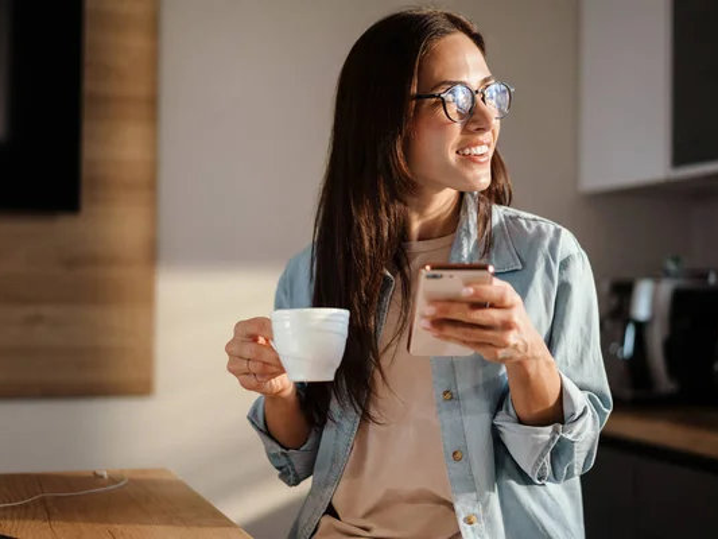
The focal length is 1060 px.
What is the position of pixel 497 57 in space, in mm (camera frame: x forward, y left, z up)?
(3166, -414, 633)

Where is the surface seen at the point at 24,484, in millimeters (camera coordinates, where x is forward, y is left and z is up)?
(1732, 548, -352)

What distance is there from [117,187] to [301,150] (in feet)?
1.70

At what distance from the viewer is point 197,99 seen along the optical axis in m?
2.89

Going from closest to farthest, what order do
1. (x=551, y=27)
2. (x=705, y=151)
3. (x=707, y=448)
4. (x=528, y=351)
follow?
(x=528, y=351), (x=707, y=448), (x=705, y=151), (x=551, y=27)

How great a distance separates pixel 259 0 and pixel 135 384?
1108 millimetres

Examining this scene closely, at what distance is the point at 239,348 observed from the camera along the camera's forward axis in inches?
57.4

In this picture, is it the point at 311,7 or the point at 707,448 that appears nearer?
the point at 707,448

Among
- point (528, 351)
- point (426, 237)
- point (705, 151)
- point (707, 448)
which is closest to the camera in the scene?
point (528, 351)

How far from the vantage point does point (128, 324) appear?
2.82 m

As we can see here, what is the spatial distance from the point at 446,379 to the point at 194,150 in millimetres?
1549

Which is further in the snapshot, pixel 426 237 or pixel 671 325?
pixel 671 325

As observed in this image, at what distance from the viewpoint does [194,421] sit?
2879 millimetres

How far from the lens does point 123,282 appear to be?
111 inches

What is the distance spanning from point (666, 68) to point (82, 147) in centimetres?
157

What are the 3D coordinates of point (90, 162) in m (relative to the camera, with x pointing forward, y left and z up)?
(2.81, 0.71, 0.28)

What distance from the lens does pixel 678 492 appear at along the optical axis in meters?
2.17

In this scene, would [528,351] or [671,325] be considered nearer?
[528,351]

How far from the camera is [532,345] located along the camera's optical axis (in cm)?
128

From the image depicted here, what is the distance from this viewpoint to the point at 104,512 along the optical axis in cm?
150

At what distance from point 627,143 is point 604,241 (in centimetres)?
40

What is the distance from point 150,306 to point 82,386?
27cm

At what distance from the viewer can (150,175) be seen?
9.30 feet
